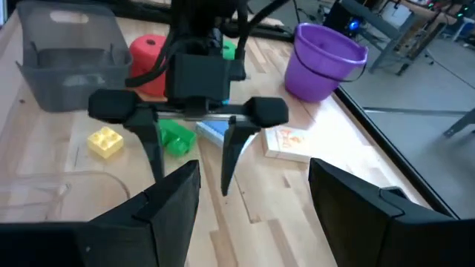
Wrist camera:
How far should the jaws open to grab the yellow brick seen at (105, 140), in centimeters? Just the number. 3.6
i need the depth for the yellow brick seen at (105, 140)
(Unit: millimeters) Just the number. 320
